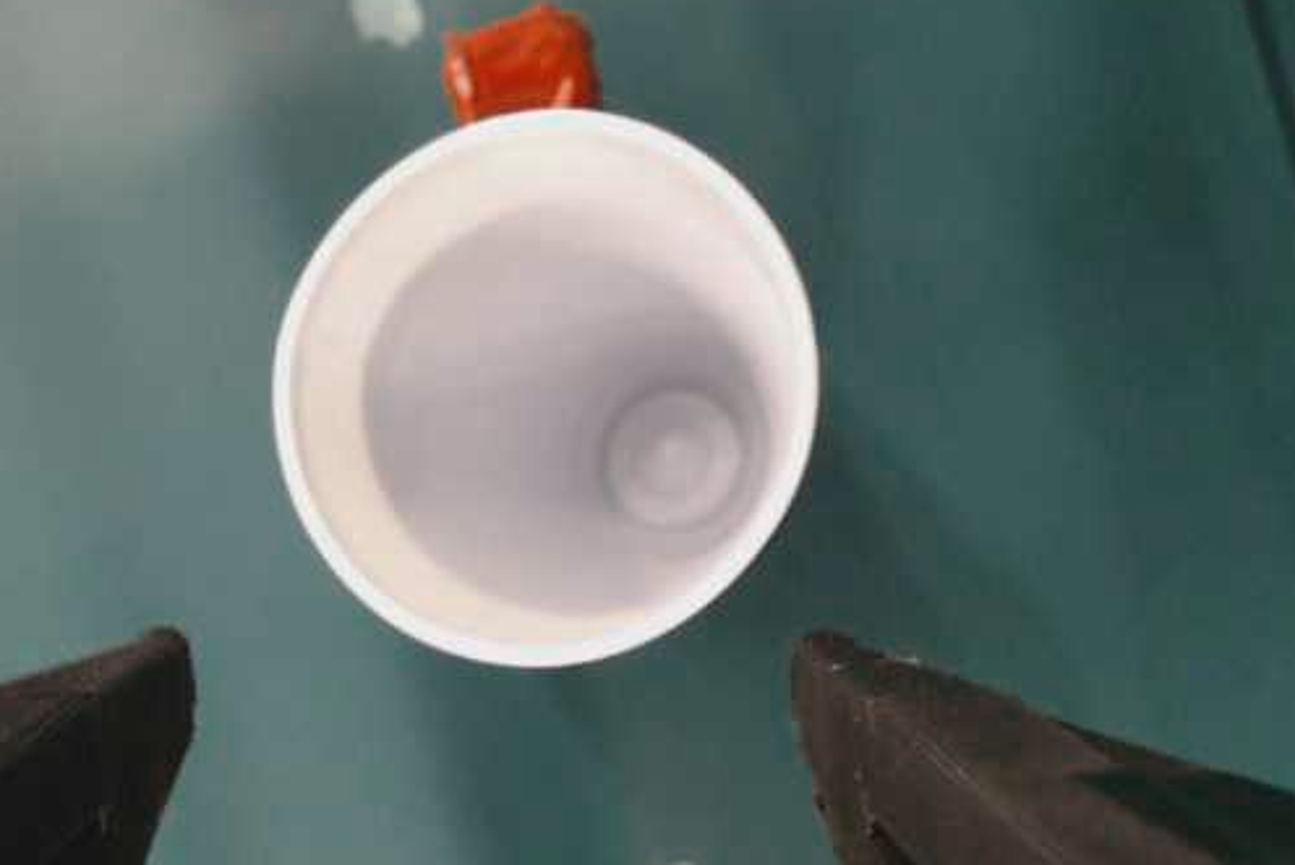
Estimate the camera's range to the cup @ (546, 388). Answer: Approximately 0.287 metres.
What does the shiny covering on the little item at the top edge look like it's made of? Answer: Shiny plastic or foil wrapper
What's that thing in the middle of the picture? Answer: It's an empty white cup seen from above.
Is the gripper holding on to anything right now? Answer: No, its two dark fingers are open and not gripping anything.
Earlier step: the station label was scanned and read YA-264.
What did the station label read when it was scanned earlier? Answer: YA-264
